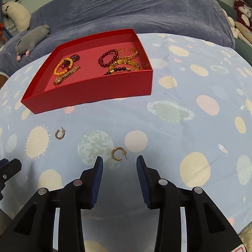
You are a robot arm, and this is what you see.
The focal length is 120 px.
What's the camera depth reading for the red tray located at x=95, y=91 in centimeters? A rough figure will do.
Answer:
17
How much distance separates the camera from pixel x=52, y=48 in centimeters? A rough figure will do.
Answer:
67
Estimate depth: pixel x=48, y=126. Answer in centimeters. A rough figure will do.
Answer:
18
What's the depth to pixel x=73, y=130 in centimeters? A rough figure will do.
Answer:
17
